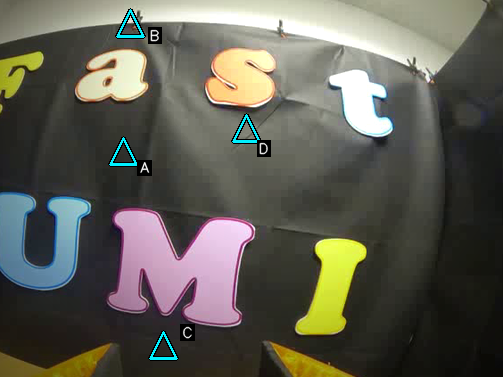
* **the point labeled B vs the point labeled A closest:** point labeled A
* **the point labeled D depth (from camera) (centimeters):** 80.5
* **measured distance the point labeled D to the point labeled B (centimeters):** 71.0
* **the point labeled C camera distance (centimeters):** 63.8
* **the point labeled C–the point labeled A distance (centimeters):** 63.4
